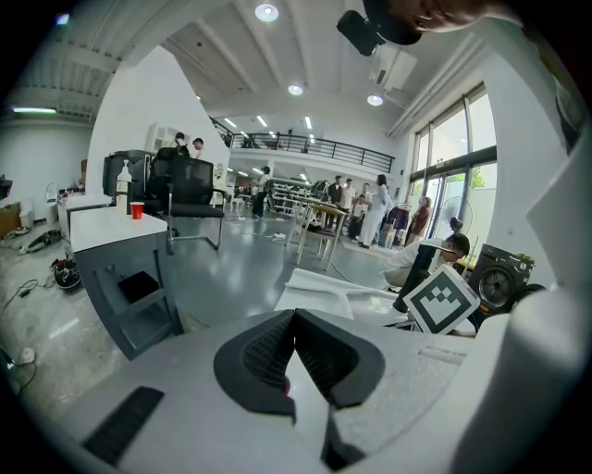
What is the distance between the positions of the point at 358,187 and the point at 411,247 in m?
4.925

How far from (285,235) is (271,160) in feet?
14.784

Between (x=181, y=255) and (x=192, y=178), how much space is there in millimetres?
854

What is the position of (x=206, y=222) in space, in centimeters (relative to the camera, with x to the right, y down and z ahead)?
(-168.2, -28.8, 241.6)

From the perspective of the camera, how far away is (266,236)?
2.368m

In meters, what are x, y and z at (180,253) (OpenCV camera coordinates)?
(-1.145, 0.157, 1.176)

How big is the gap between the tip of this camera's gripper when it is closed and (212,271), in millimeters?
1214

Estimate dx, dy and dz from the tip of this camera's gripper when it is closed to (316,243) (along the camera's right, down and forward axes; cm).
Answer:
(41.3, 6.6, 248.6)

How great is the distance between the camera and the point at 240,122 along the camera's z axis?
18.515 feet

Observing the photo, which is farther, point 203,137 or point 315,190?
point 203,137

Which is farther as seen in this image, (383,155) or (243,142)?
(243,142)

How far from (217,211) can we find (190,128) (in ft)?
10.421

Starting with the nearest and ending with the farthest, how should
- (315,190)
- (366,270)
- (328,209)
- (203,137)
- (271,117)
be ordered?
(328,209) → (366,270) → (315,190) → (203,137) → (271,117)

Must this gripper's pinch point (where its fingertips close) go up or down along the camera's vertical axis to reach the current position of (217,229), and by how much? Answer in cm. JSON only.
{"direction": "up", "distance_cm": 20.0}

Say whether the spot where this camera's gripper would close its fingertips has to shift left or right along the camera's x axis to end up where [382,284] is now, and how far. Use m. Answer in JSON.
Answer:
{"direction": "right", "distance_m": 1.048}

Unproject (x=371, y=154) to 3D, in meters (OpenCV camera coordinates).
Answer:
(3.118, -3.389, 4.743)

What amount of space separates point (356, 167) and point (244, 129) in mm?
5707

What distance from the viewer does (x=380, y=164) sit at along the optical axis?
4.762 metres

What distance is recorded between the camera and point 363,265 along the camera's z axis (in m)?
1.986

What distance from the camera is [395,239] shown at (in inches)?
150.88

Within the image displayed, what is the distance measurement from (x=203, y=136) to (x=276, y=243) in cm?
369.5

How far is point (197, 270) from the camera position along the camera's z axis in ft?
3.328

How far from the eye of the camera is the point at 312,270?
148.4 centimetres

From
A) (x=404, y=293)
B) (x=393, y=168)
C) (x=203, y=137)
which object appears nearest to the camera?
(x=404, y=293)

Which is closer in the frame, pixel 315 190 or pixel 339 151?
pixel 315 190

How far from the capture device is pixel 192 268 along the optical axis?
40.49 inches

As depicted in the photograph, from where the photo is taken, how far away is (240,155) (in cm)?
571.9
